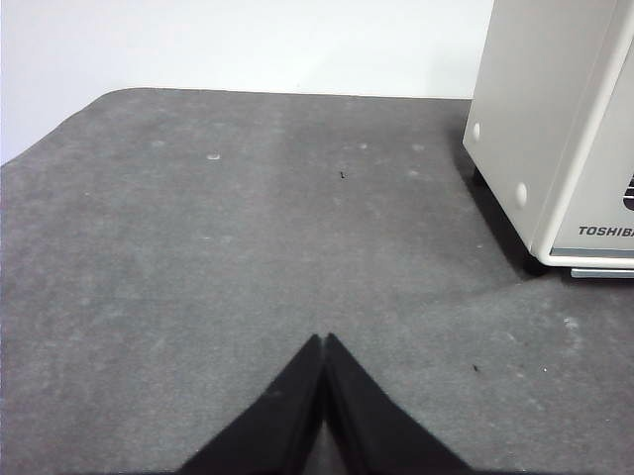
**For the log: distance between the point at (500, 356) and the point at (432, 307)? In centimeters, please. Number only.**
5.3

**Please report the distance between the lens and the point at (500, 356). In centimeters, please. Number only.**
27.4

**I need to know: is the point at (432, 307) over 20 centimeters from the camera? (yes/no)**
Yes.

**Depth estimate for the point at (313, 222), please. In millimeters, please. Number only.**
392

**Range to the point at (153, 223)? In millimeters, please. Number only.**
381

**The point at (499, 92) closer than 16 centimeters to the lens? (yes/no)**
No.

